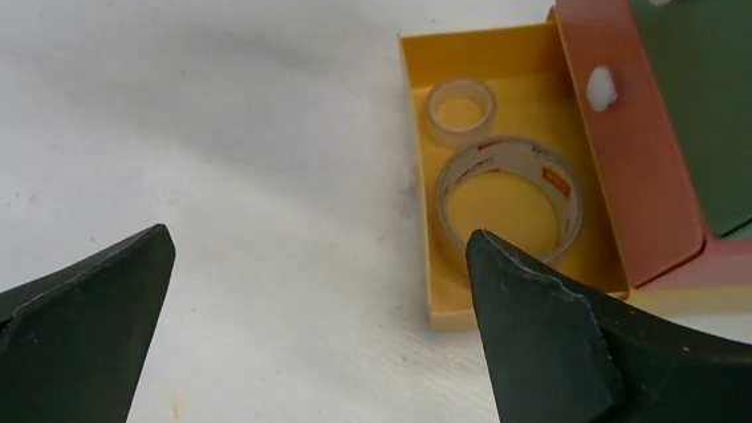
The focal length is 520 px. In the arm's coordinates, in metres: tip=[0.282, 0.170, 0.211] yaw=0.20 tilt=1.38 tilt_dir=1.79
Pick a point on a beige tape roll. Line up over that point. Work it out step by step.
Beige tape roll: at (512, 155)
Going straight down, the gripper lands at: (365, 358)
Gap right in the picture ≈ 0.098 m
Gap up in the picture ≈ 0.118 m
Picture right, in the arm's axes = (cos(yaw), sin(yaw)) = (cos(0.20), sin(0.20)) = (0.980, 0.199)
Picture up, in the arm's axes = (-sin(yaw), cos(yaw)) = (-0.199, 0.980)
Move = gap right × picture right + gap up × picture up = 0.098 × (0.980, 0.199) + 0.118 × (-0.199, 0.980) = (0.073, 0.135) m
Goal = tip + move = (0.282, 0.170) + (0.073, 0.135) = (0.355, 0.305) m
Length of the move = √(0.073² + 0.135²) = 0.153 m
Already lined up (within 0.02 m)? 0.153 ≥ 0.02, so no
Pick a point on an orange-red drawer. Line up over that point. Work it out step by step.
Orange-red drawer: at (653, 208)
Going straight down, the gripper lands at: (365, 358)
Gap right in the picture ≈ 0.131 m
Gap up in the picture ≈ 0.039 m
Picture right, in the arm's axes = (cos(yaw), sin(yaw)) = (cos(0.20), sin(0.20)) = (0.980, 0.199)
Picture up, in the arm's axes = (-sin(yaw), cos(yaw)) = (-0.199, 0.980)
Move = gap right × picture right + gap up × picture up = 0.131 × (0.980, 0.199) + 0.039 × (-0.199, 0.980) = (0.121, 0.064) m
Goal = tip + move = (0.282, 0.170) + (0.121, 0.064) = (0.403, 0.234) m
Length of the move = √(0.121² + 0.064²) = 0.137 m
Already lined up (within 0.02 m)? 0.137 ≥ 0.02, so no
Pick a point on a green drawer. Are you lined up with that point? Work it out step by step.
Green drawer: at (703, 37)
Going straight down, the gripper lands at: (365, 358)
Gap right in the picture ≈ 0.130 m
Gap up in the picture ≈ 0.072 m
Picture right, in the arm's axes = (cos(yaw), sin(yaw)) = (cos(0.20), sin(0.20)) = (0.980, 0.199)
Picture up, in the arm's axes = (-sin(yaw), cos(yaw)) = (-0.199, 0.980)
Move = gap right × picture right + gap up × picture up = 0.130 × (0.980, 0.199) + 0.072 × (-0.199, 0.980) = (0.113, 0.096) m
Goal = tip + move = (0.282, 0.170) + (0.113, 0.096) = (0.395, 0.266) m
Length of the move = √(0.113² + 0.096²) = 0.148 m
Lined up (within 0.02 m)? 0.148 ≥ 0.02, so no
